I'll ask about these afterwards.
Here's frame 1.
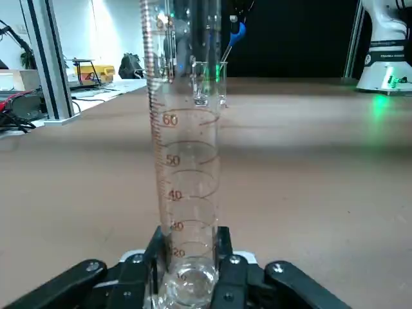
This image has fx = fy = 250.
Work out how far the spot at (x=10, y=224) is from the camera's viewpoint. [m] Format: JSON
{"answer_m": 0.221}
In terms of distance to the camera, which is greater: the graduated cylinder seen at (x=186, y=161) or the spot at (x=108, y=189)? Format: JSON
{"answer": "spot at (x=108, y=189)"}
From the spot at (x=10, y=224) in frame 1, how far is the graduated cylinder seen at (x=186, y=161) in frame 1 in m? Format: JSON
{"answer_m": 0.209}
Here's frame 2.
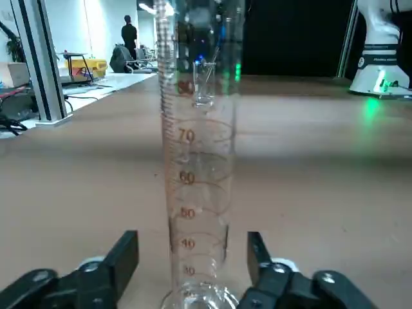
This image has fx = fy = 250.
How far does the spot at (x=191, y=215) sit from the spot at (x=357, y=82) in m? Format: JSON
{"answer_m": 1.139}
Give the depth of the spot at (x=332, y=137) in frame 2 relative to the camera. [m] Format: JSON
{"answer_m": 0.503}
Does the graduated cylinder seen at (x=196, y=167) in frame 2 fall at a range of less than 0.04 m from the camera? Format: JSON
{"answer": false}
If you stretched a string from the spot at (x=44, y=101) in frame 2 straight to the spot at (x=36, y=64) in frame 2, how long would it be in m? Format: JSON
{"answer_m": 0.074}
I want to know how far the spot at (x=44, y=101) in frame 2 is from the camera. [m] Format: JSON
{"answer_m": 0.519}
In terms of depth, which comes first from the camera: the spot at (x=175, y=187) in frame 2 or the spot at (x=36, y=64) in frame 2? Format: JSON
{"answer": "spot at (x=175, y=187) in frame 2"}
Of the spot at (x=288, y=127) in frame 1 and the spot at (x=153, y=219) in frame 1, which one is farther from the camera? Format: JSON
{"answer": "spot at (x=288, y=127) in frame 1"}
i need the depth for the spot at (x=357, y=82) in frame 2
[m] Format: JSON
{"answer_m": 1.005}
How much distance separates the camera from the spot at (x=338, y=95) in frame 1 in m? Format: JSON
{"answer_m": 0.913}
